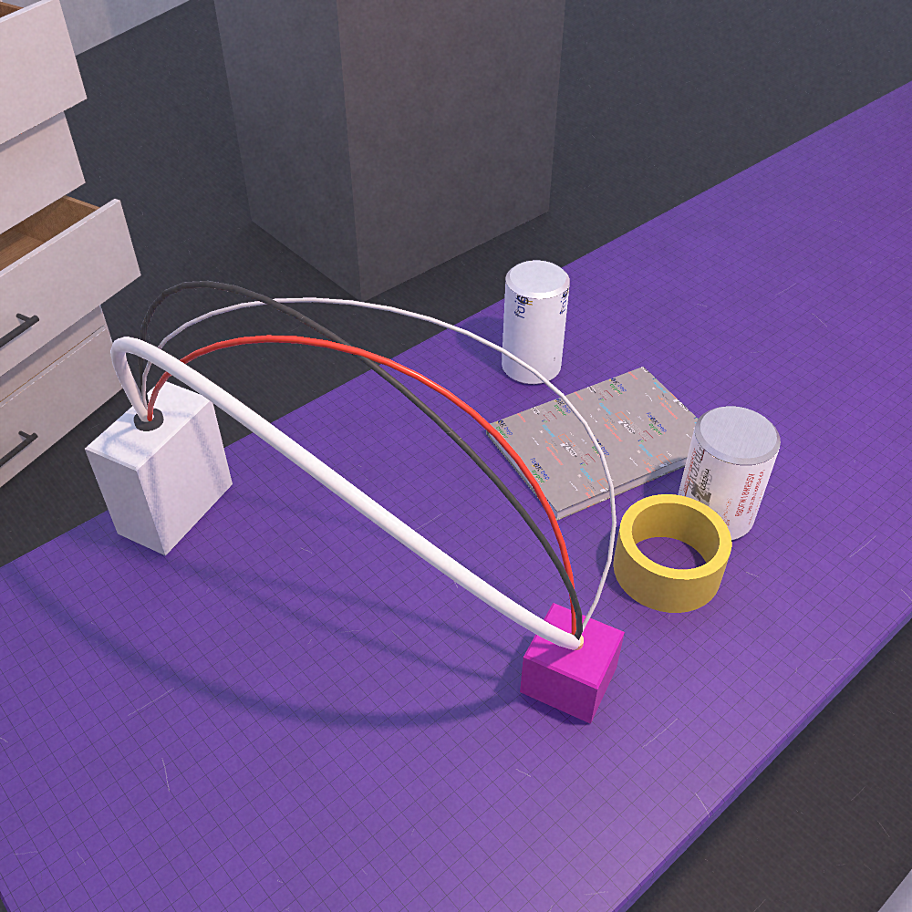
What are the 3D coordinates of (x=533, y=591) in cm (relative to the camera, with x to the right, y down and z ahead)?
(6.9, 12.1, 84.9)

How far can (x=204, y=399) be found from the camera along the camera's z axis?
853mm

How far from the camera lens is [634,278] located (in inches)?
46.75

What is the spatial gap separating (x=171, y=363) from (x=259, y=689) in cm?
28.8

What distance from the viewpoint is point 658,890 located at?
4.179 feet

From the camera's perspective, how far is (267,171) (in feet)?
7.355

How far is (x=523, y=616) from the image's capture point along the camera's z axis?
65.2 cm

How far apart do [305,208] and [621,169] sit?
950mm

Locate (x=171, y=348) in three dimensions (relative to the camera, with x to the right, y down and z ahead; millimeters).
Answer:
(-621, -234, 2079)

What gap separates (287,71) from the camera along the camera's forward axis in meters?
1.960

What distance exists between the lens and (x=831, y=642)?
811 mm

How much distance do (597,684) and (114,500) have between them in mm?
452

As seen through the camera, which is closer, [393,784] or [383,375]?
[383,375]

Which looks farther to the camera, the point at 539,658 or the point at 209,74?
the point at 209,74

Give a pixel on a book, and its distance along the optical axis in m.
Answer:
(623, 430), 0.975 m

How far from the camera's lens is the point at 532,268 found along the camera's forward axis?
98.9cm

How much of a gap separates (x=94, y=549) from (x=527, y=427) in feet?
1.429

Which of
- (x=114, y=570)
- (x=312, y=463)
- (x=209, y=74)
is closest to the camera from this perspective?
(x=312, y=463)
